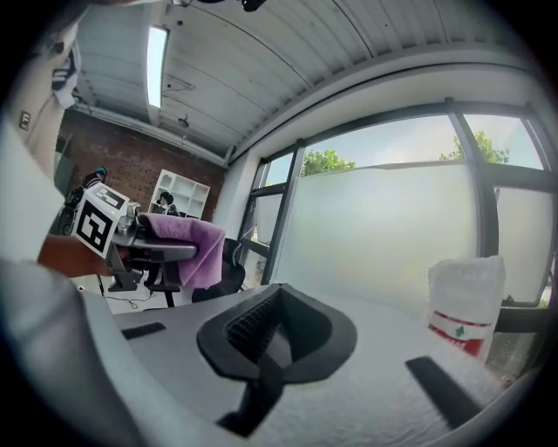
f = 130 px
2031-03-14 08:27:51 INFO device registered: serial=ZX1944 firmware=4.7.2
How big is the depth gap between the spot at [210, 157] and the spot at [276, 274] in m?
1.03
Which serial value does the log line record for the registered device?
ZX1944
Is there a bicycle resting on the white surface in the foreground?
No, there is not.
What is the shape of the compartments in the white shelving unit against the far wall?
The compartments are square.
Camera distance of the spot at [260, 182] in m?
2.29
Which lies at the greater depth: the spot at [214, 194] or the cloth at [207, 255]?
spot at [214, 194]
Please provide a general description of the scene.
The photograph shows an indoor workspace seen through a wide-angle lens, with a dark, hollow object on a pale surface in the foreground. Large windows with frosted lower panes stand on the right, and a plastic bag with red markings sits nearby. In the background there are a desk draped with a purple cloth, a white shelving unit and a brick wall.
